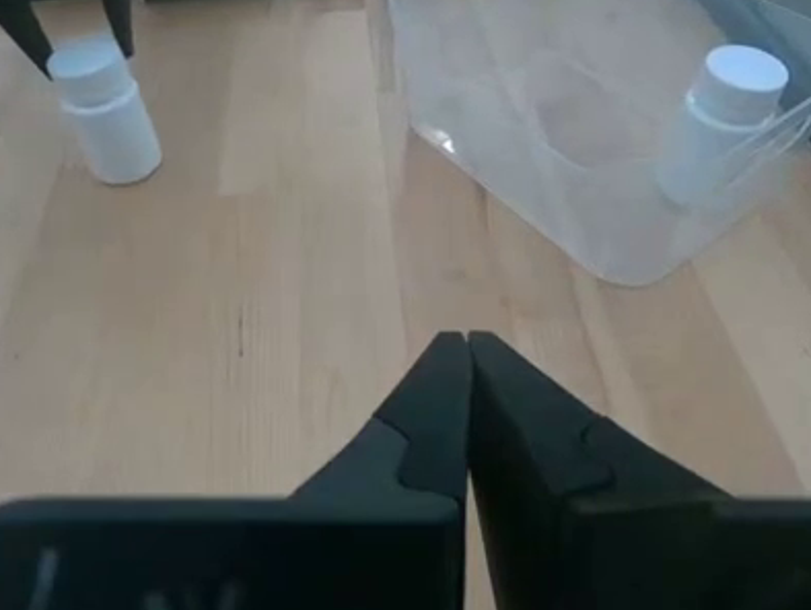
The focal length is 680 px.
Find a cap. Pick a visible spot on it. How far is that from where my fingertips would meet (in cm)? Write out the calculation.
Where the fingertips would meet: at (463, 391), depth ≈ 10.9 cm
Cap: at (739, 85), depth ≈ 29.3 cm
Ahead = object depth - fingertip depth = 29.3 - 10.9 = 18.4 cm
Right of the fingertips ≈ 13.9 cm
Down from the fingertips ≈ -10.2 cm
Distance = √(ahead² + right² + down²) = √(18.4² + 13.9² + (-10.2)²) = 25.2 cm
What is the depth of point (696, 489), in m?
0.062
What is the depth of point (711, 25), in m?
0.345
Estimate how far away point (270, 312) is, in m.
0.315
